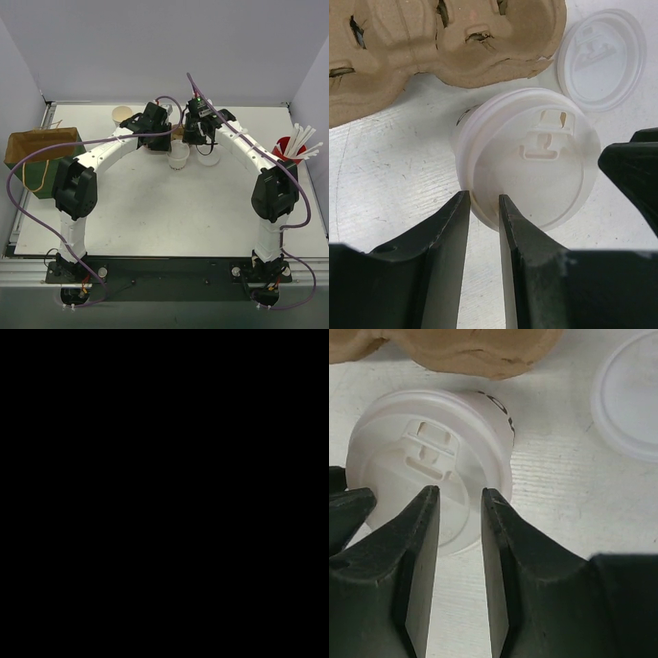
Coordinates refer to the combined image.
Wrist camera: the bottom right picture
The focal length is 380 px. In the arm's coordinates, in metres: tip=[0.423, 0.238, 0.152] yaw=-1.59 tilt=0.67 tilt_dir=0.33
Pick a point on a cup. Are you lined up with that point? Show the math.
Cup: pixel (420, 450)
Where the gripper would land if it went straight down: (472, 478)
Gap right in the image: about -0.025 m
Gap up in the image: about 0.011 m
Image right, in the arm's axes = (cos(yaw), sin(yaw)) = (cos(-1.59), sin(-1.59)) = (-0.019, -1.000)
Image up, in the arm's axes = (-sin(yaw), cos(yaw)) = (1.000, -0.019)
Move = gap right * image right + gap up * image up = -0.025 * (-0.019, -1.000) + 0.011 * (1.000, -0.019) = (0.011, 0.025) m
Target = tip + move = (0.423, 0.238) + (0.011, 0.025) = (0.434, 0.263) m
Length of the move = sqrt(0.011^2 + 0.025^2) = 0.027 m
Lined up (within 0.02 m)? 0.027 >= 0.02, so no
